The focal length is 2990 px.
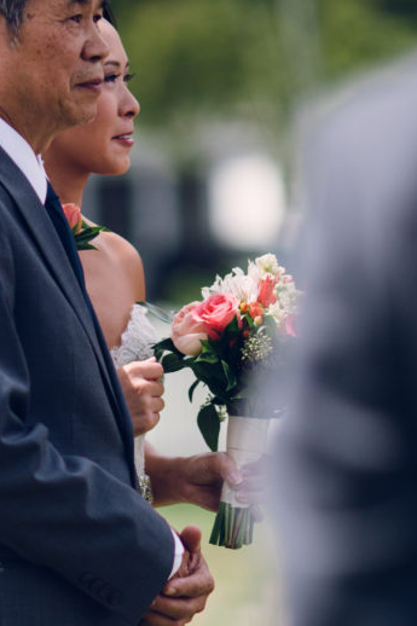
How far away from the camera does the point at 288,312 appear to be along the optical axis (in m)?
6.35

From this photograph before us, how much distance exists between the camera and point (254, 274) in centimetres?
650

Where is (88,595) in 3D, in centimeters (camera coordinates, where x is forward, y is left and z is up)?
(468, 19, -44)

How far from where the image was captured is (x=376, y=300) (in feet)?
6.74

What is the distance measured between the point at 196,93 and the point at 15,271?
131 feet

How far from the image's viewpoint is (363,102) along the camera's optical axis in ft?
7.08

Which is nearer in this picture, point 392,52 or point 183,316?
point 183,316

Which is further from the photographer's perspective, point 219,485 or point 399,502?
point 219,485

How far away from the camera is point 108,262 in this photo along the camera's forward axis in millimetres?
6371

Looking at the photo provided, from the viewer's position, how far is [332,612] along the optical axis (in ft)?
7.03

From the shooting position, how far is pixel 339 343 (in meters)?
2.11

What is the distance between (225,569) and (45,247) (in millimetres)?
18504

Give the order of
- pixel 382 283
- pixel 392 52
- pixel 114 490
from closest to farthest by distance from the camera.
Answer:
pixel 382 283, pixel 114 490, pixel 392 52

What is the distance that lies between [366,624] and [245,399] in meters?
4.16

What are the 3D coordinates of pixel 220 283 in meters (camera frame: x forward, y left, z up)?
(6.52, -0.03, 0.06)

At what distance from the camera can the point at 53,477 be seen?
4440 millimetres

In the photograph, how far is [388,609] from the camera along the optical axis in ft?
6.93

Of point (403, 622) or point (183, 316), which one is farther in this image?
point (183, 316)

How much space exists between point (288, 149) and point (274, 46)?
166 cm

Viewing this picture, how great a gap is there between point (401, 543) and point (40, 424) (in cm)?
244

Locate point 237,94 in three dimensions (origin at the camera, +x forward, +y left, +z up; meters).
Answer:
(44.85, -0.44, 3.27)

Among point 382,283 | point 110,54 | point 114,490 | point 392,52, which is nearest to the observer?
point 382,283

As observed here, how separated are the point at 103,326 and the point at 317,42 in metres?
35.5
